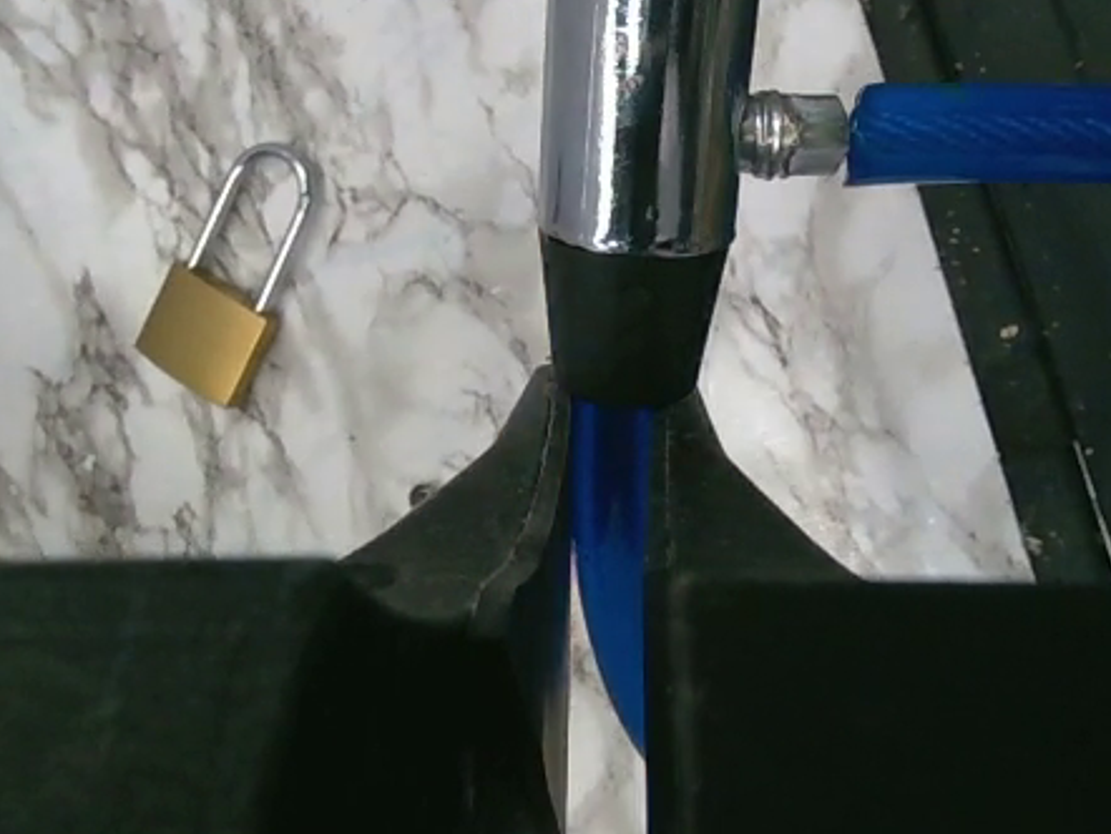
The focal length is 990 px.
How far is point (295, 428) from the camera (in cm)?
43.6
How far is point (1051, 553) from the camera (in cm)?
35.9
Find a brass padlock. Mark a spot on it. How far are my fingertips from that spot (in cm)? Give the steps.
Where the fingertips would meet: at (623, 400), depth ≈ 14.9 cm
Brass padlock: at (202, 337), depth ≈ 43.2 cm
Ahead = object depth − fingertip depth = 43.2 − 14.9 = 28.3 cm
Right of the fingertips ≈ -19.8 cm
Down from the fingertips ≈ 0.9 cm
Straight-line distance = √(ahead² + right² + down²) = √(28.3² + (-19.8)² + 0.9²) = 34.6 cm
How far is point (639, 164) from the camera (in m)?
0.11
